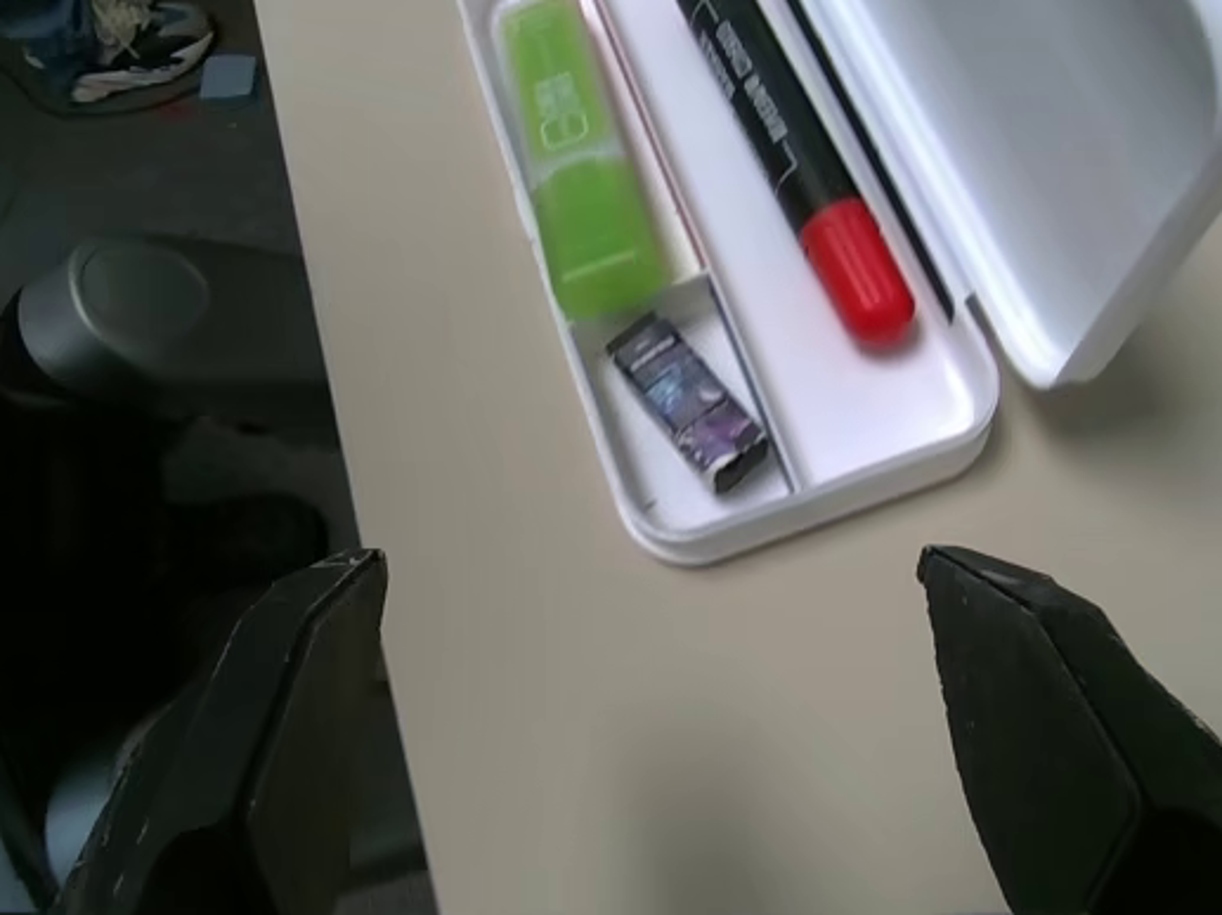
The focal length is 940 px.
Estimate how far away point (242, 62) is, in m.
1.307
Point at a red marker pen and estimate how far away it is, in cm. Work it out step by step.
Pixel: (819, 197)
Endpoints: (765, 166), (825, 134)
Size in pixels = sqrt((825 - 765)**2 + (166 - 134)**2) = 68 px
Real size ~ 1.6 cm
Depth = focal length * real size / size in pixels = 940 * 1.6 / 68 = 22.1 cm
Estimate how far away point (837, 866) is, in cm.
18.5
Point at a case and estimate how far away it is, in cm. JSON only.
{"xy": [1055, 121], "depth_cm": 16.5}
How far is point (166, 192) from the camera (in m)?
1.285
